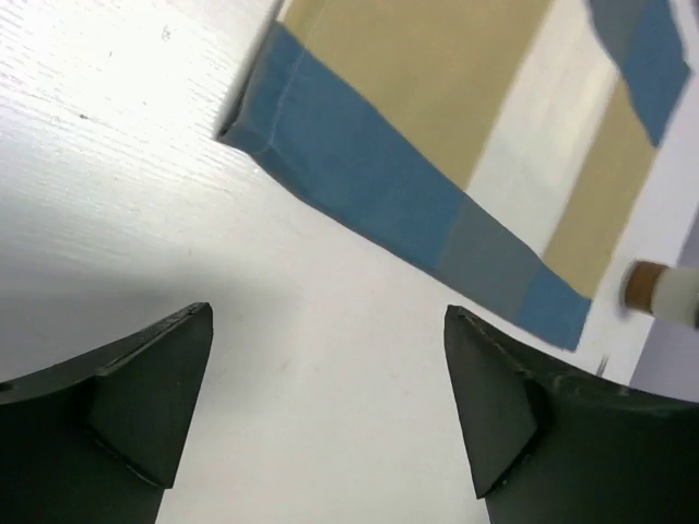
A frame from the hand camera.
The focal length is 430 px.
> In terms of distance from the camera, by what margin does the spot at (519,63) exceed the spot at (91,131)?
0.158 m
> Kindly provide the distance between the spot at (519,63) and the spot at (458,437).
0.341 m
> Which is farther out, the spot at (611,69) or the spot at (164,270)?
the spot at (611,69)
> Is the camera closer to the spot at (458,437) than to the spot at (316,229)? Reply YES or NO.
NO
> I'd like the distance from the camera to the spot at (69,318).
0.198 m
